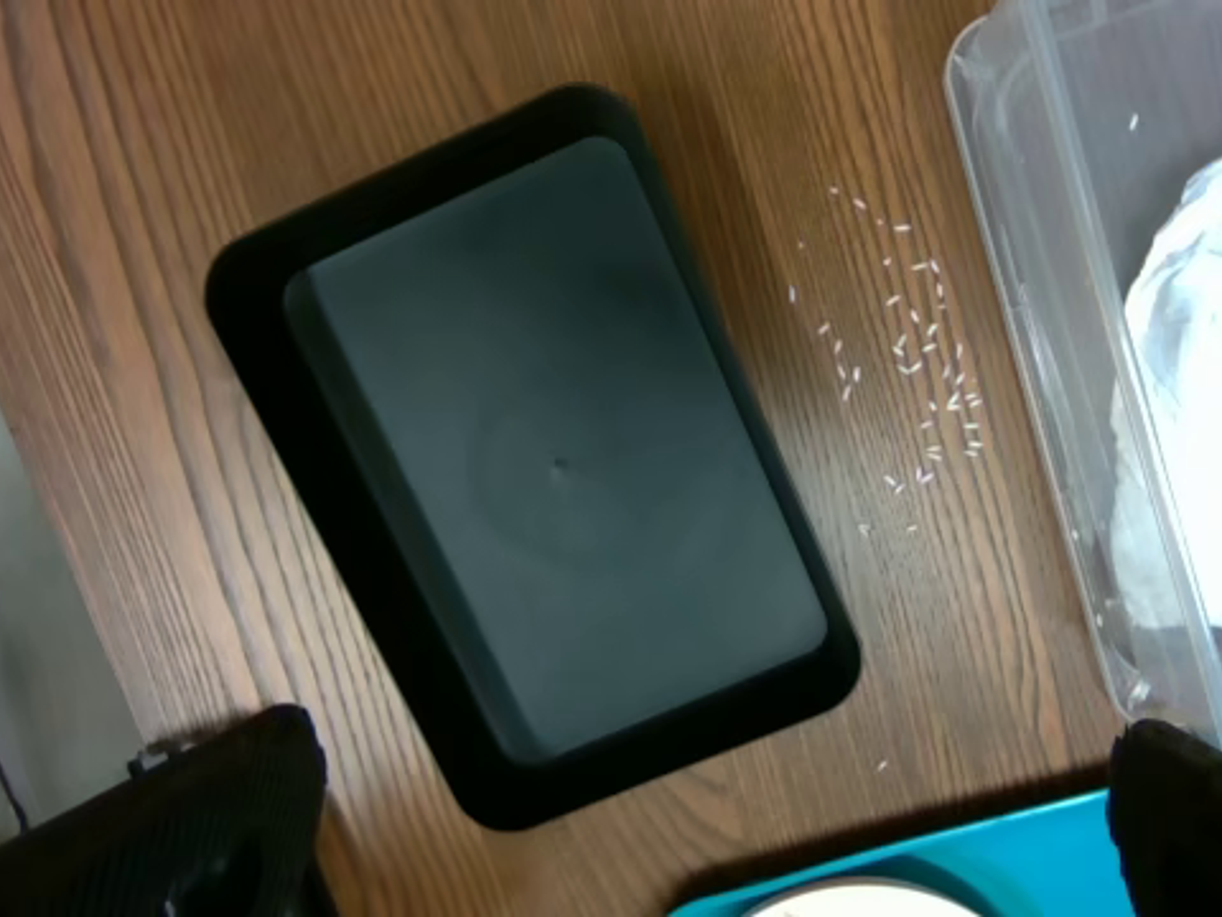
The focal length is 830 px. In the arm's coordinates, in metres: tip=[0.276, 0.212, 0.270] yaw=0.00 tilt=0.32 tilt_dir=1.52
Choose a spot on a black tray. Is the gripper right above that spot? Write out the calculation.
Black tray: pixel (467, 319)
Spot straight below the gripper: (708, 453)
Error right in the picture ≈ -0.107 m
Error up in the picture ≈ 0.058 m
Picture right, in the arm's axes = (cos(yaw), sin(yaw)) = (cos(0.00), sin(0.00)) = (1.000, 0.000)
Picture up, in the arm's axes = (-sin(yaw), cos(yaw)) = (0.000, 1.000)
Move = error right * picture right + error up * picture up = -0.107 * (1.000, 0.000) + 0.058 * (0.000, 1.000) = (-0.107, 0.058) m
Goal = tip + move = (0.276, 0.212) + (-0.107, 0.058) = (0.169, 0.270) m
Distance to move = sqrt((-0.107)^2 + 0.058^2) = 0.122 m
Lined up (within 0.02 m)? 0.122 >= 0.02, so no
